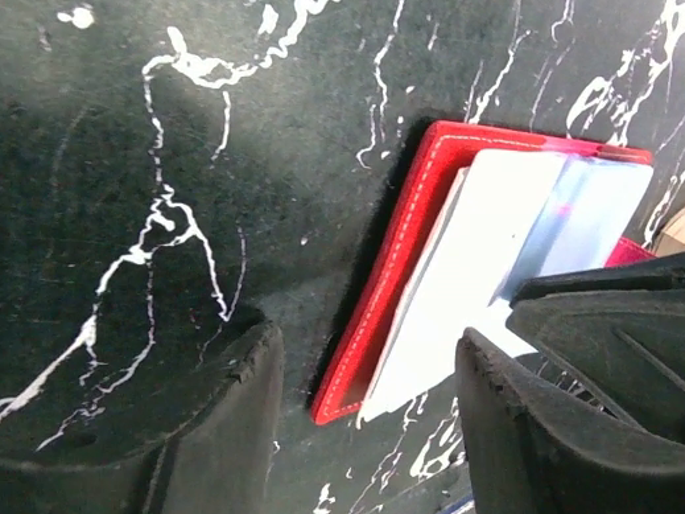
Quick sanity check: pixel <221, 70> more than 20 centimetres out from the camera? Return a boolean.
False
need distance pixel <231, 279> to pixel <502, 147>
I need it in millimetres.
Approx. 87 millimetres
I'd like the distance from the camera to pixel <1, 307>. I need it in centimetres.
Approx. 10.3 centimetres
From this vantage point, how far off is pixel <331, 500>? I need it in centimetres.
Approx. 23.9 centimetres
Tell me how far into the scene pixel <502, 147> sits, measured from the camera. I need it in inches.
Approx. 6.5 inches
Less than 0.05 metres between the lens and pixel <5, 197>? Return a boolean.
False
